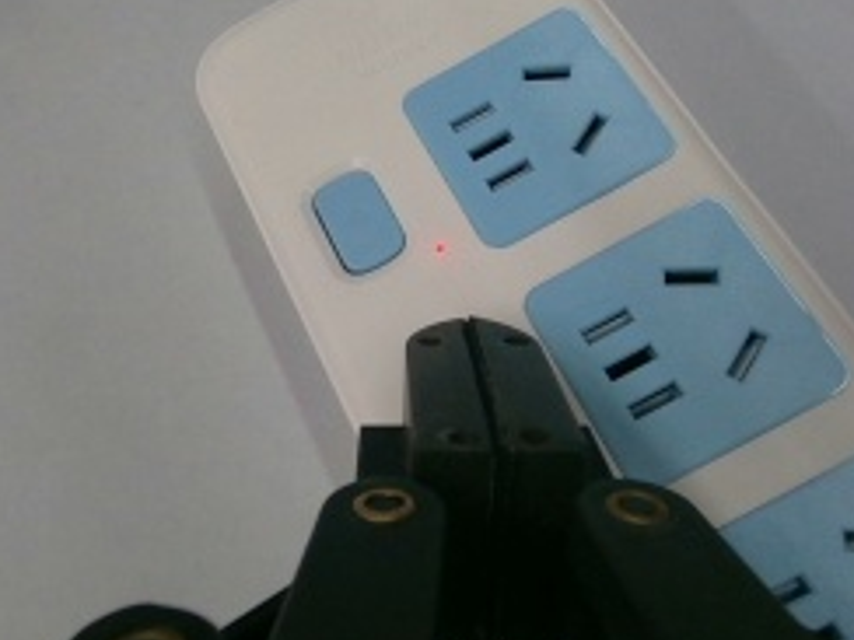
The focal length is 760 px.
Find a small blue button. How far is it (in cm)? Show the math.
Position in the image: (355, 211)
Edge pixels: (331, 236), (390, 206)
Size in pixels = sqrt((390 - 331)^2 + (236 - 206)^2) = 66 px
Physical size: about 1.1 cm
Distance from the camera = focal length * physical size / size in pixels = 760 * 1.1 / 66 = 12.7 cm
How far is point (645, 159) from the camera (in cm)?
11.8
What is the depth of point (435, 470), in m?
0.074
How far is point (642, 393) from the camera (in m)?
0.108
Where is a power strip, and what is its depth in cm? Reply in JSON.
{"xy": [484, 176], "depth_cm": 12.3}
